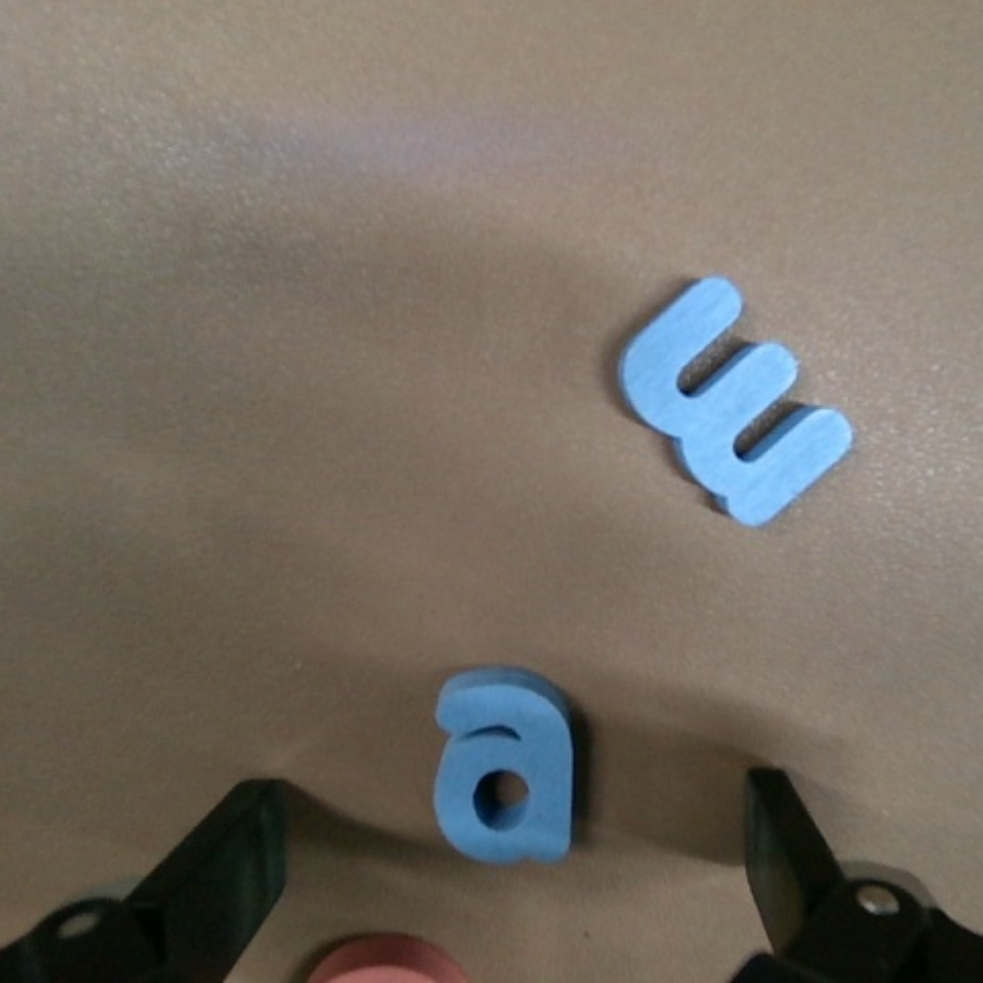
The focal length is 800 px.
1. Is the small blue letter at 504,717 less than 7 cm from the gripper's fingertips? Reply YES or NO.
YES.
